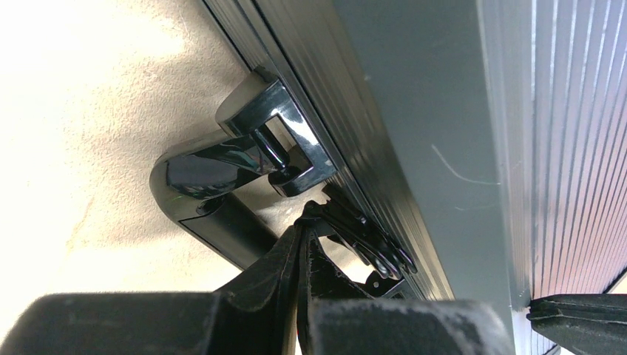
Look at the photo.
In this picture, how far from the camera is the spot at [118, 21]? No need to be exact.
About 10 centimetres.
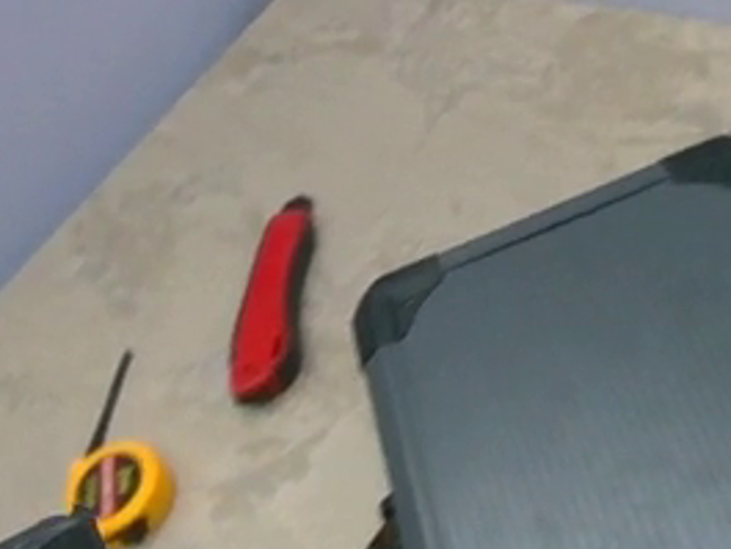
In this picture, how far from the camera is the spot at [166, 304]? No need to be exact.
About 76 centimetres.
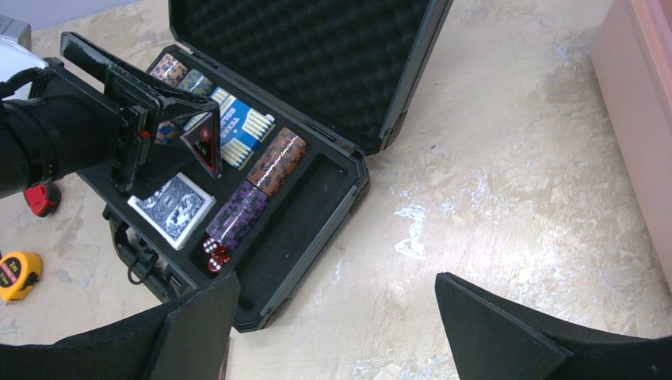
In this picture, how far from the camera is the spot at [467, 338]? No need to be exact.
About 11 centimetres.
